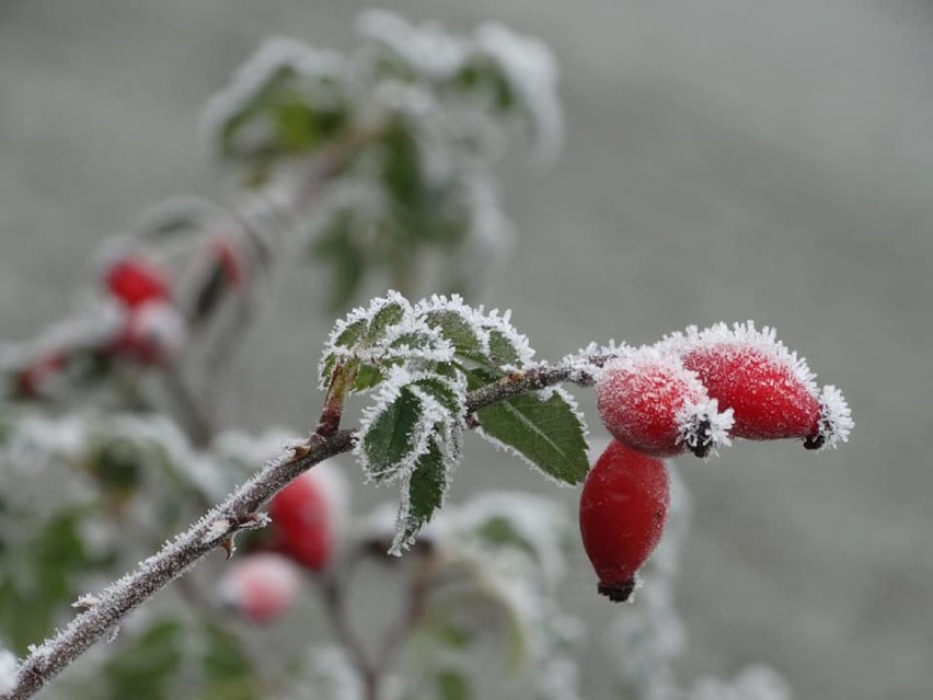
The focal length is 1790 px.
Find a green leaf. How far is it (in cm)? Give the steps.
Location: (423, 494)
Endpoints: (399, 551), (439, 447)
Size in pixels = √((439 − 399)² + (551 − 447)²) = 111 px
Actual size ≈ 1.3 cm
Depth = focal length × actual size / size in pixels = 1790 × 1.3 / 111 = 21.0 cm
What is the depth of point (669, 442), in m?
0.201
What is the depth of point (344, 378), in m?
0.215
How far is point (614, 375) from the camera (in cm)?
20.4
